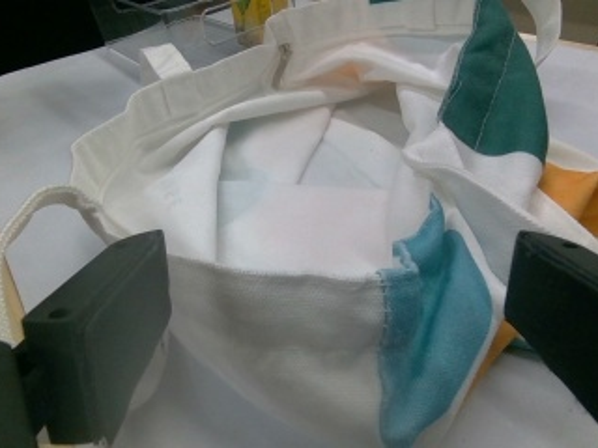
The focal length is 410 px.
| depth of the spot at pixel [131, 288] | 7.7 centimeters |
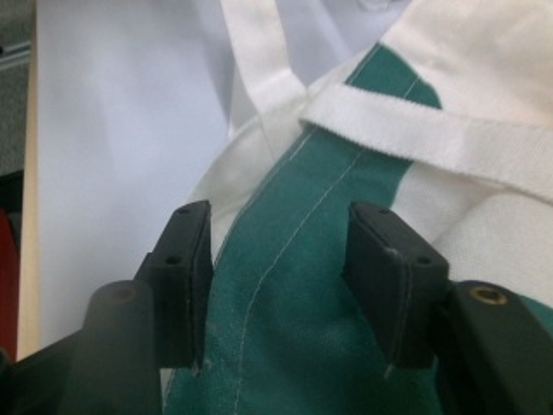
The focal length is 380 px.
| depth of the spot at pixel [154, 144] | 19.3 centimeters |
